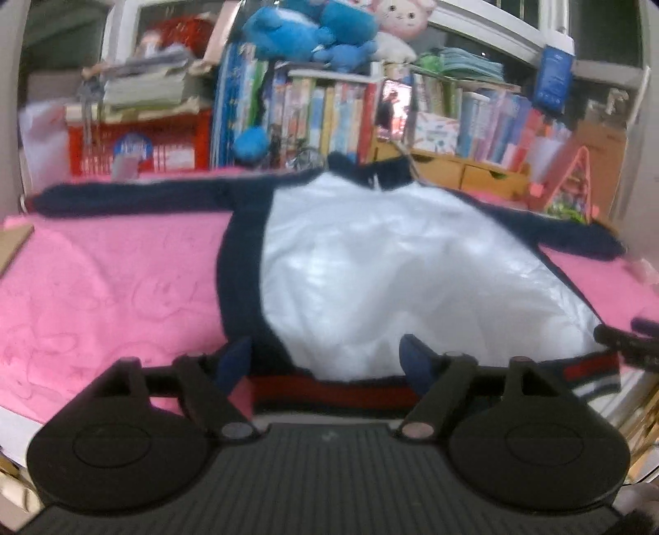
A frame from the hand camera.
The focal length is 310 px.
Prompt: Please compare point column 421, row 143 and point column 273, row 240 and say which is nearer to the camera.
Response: Point column 273, row 240

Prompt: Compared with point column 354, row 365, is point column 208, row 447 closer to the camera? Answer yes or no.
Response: Yes

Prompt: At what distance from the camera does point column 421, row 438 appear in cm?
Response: 5.6 cm

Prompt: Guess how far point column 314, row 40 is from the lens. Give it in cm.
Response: 53.5 cm

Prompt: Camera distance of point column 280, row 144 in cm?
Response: 63.3 cm

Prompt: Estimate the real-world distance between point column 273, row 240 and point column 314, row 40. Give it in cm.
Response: 52.2 cm

